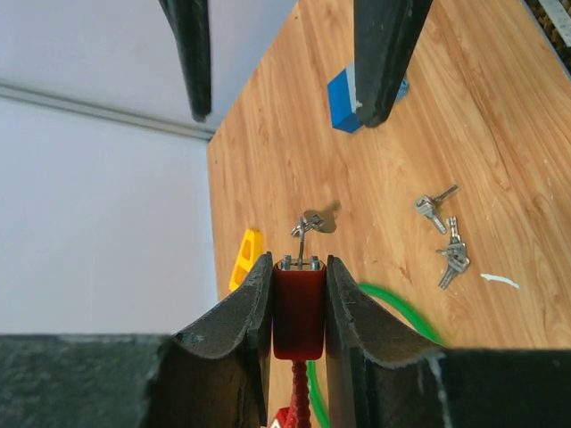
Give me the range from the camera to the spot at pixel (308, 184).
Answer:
565 millimeters
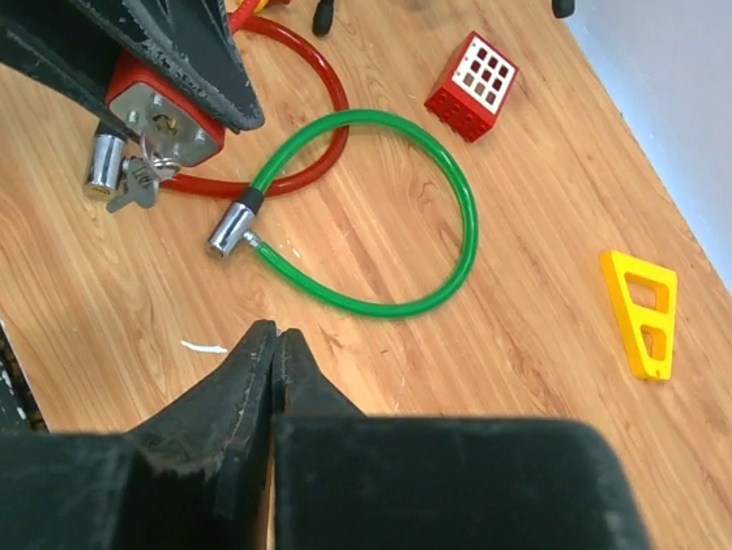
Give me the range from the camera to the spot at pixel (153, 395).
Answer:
355 millimeters
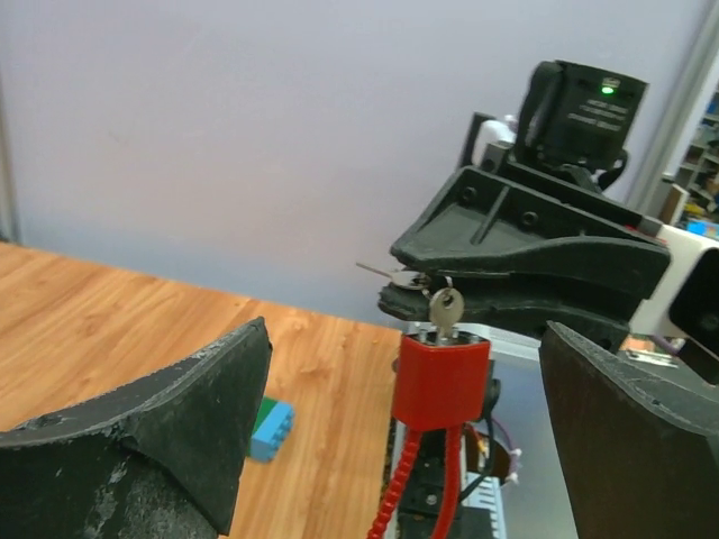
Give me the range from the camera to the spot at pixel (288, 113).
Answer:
758 millimeters
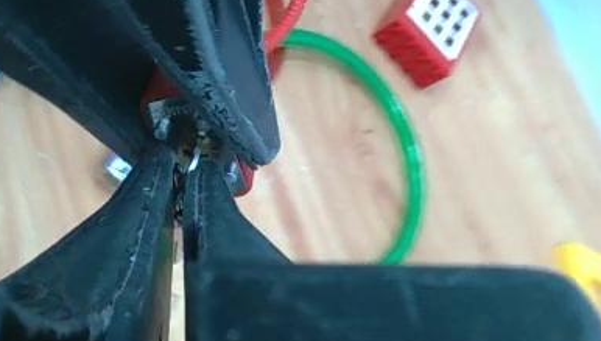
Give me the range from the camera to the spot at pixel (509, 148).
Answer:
623 millimeters
